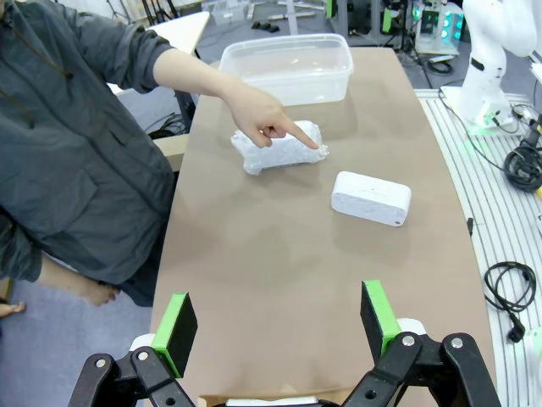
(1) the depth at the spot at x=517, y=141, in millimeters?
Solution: 756 mm.
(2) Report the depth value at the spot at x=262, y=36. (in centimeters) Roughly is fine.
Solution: 267 cm.
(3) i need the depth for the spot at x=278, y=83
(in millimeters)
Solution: 671 mm.
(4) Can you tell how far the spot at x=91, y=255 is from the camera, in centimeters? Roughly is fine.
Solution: 54 cm.
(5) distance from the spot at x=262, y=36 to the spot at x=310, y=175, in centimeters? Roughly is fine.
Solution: 260 cm.
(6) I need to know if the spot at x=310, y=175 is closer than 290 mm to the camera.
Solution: Nope.
